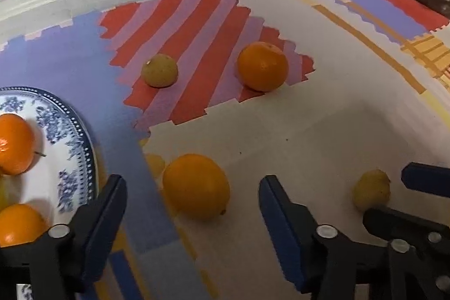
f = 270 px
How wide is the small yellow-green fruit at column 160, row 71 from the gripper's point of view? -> 2.9 cm.
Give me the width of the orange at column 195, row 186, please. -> 3.8 cm.
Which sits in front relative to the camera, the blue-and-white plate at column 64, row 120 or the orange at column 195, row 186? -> The orange.
